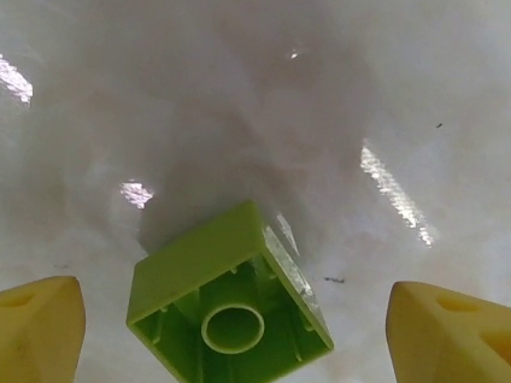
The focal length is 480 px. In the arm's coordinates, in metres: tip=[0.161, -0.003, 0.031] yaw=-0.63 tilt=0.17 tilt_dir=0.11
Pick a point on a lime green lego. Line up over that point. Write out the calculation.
Lime green lego: at (228, 318)
Where the gripper would land: (233, 290)
Gap right in the picture: about -0.001 m
Gap up in the picture: about -0.011 m
Picture right, in the arm's axes = (cos(yaw), sin(yaw)) = (cos(-0.63), sin(-0.63)) = (0.808, -0.589)
Picture up, in the arm's axes = (-sin(yaw), cos(yaw)) = (0.589, 0.808)
Move = gap right * picture right + gap up * picture up = -0.001 * (0.808, -0.589) + (-0.011) * (0.589, 0.808) = (-0.007, -0.008) m
Goal = tip + move = (0.161, -0.003) + (-0.007, -0.008) = (0.154, -0.011) m
Length of the move = sqrt((-0.007)^2 + (-0.008)^2) = 0.011 m
Lined up already (within 0.02 m)? 0.011 < 0.02, so yes
